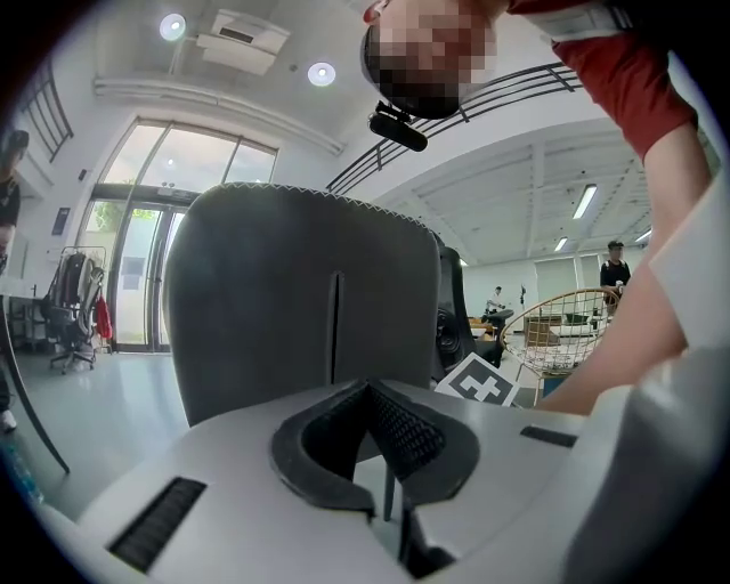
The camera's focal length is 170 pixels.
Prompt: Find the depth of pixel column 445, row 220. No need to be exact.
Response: I'd say 3122 mm.

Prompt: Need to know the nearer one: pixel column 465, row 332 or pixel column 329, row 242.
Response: Pixel column 329, row 242 is nearer.

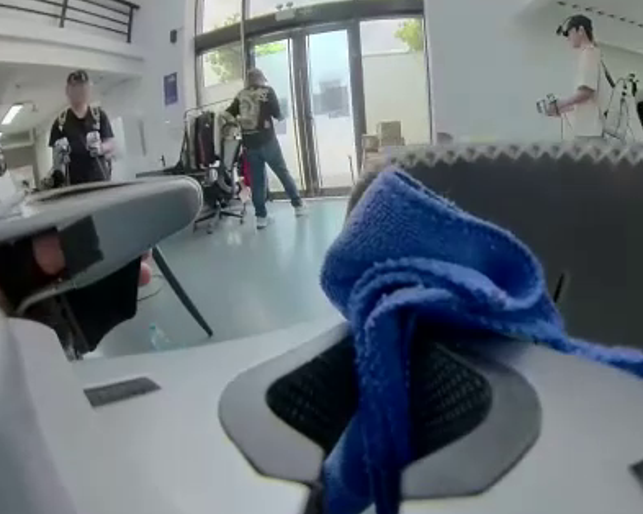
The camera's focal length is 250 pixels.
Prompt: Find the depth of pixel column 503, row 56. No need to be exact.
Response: I'd say 1650 mm.

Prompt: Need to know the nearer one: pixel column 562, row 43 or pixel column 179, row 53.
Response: Pixel column 562, row 43 is nearer.

